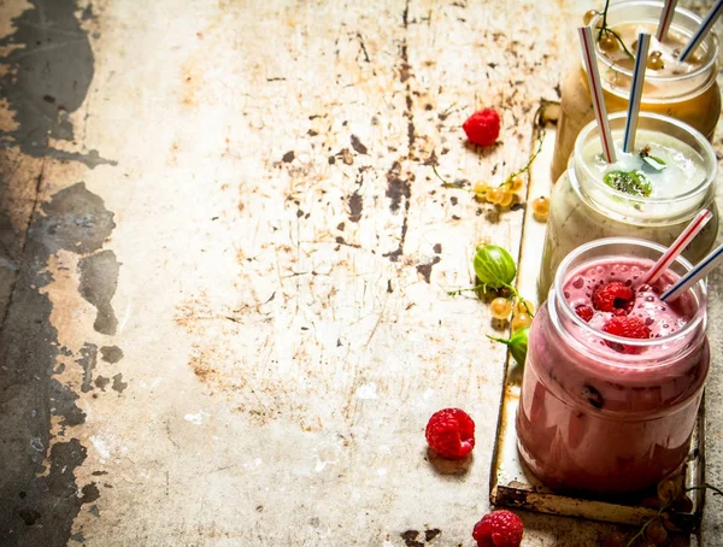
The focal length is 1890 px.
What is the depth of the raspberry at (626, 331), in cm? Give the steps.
Edge pixels: (602, 329), (650, 329)
Real span ≈ 2.0 cm
Apparent span = 650 − 602 = 48 px
Distance from the camera = focal length × real span ÷ apparent span = 1890 × 2.0 ÷ 48 = 78.8 cm
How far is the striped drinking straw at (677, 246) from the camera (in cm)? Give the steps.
Edge pixels: (709, 210), (645, 284)
Real span ≈ 4.1 cm
Apparent span = √((709 − 645)² + (284 − 210)²) = 98 px
Distance from the camera = focal length × real span ÷ apparent span = 1890 × 4.1 ÷ 98 = 79.1 cm
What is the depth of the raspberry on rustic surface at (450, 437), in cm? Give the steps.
Edge pixels: (450, 407), (450, 460)
Real span ≈ 2.4 cm
Apparent span = 460 − 407 = 53 px
Distance from the camera = focal length × real span ÷ apparent span = 1890 × 2.4 ÷ 53 = 85.6 cm
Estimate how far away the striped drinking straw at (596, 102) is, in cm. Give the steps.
Edge pixels: (584, 25), (610, 163)
Real span ≈ 6.2 cm
Apparent span = √((610 − 584)² + (163 − 25)²) = 140 px
Distance from the camera = focal length × real span ÷ apparent span = 1890 × 6.2 ÷ 140 = 83.7 cm
